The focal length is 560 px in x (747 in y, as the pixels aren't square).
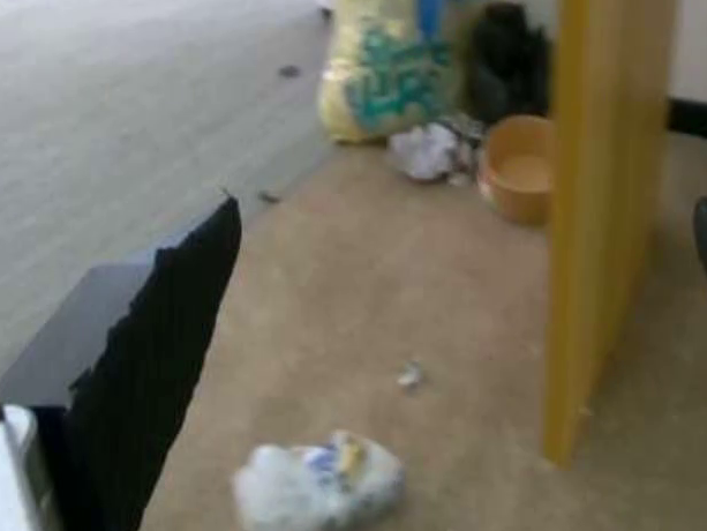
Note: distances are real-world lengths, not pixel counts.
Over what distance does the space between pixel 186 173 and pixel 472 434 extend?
0.74m

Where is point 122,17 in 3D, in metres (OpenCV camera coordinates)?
(-0.813, -0.664, 2.054)

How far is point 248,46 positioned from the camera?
1615 millimetres

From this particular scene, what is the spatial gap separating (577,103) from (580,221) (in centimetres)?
7.8

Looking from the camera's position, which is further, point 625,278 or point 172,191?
point 172,191

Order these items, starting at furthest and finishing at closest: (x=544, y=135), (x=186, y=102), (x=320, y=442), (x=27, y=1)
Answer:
(x=27, y=1) → (x=186, y=102) → (x=544, y=135) → (x=320, y=442)

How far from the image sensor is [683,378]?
1.871 ft

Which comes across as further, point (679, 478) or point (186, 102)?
point (186, 102)

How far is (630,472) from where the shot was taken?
1.672 feet

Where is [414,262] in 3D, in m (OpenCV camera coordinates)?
(0.088, -0.004, 0.793)

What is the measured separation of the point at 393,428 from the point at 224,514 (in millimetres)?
177

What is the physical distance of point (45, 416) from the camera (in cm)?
8.1

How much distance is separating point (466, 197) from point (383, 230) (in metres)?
0.14

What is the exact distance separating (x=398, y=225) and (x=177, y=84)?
85.0 centimetres

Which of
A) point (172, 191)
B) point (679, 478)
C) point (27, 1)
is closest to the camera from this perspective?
point (679, 478)

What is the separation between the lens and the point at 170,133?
4.126ft

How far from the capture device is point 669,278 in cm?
67.9

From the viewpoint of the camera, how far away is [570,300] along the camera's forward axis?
17.75 inches

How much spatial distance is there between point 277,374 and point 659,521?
1.397ft

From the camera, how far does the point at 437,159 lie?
0.92 metres

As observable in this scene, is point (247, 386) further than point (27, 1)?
No

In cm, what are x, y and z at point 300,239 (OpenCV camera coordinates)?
(-8.0, -3.1, 88.4)

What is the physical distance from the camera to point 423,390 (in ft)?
2.06
